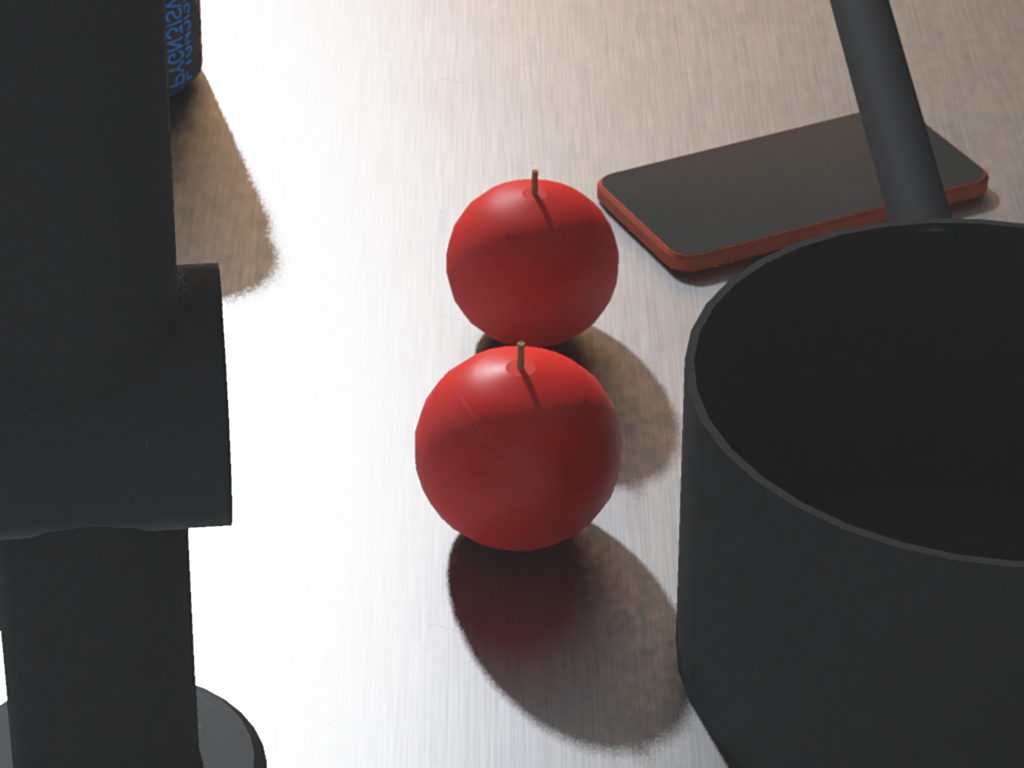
For this photo, is the point at <822, 465> or the phone at <765, 193> closer to the camera?

the point at <822, 465>

From where this photo was taken, how far away is the point at <865, 353>?

around 107.8 centimeters

Which is nearest the camera out of the point at <763, 355> and the point at <437, 293>?

the point at <763, 355>

